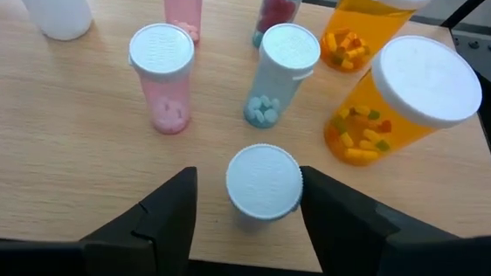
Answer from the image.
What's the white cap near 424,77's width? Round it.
2 inches

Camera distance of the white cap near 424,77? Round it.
5 inches

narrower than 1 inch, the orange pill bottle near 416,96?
nope

